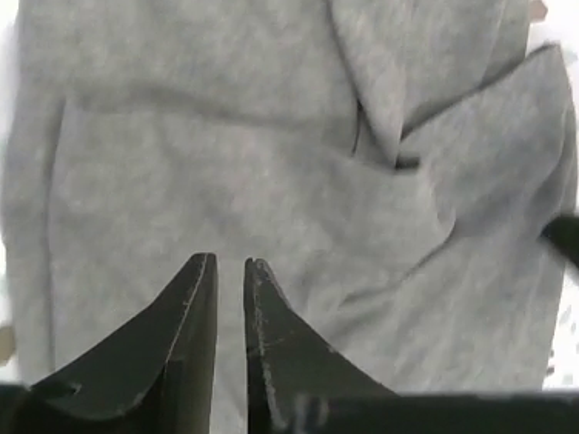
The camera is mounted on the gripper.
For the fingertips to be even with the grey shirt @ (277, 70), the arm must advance 0.10 m.
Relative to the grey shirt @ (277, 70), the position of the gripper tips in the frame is lower.
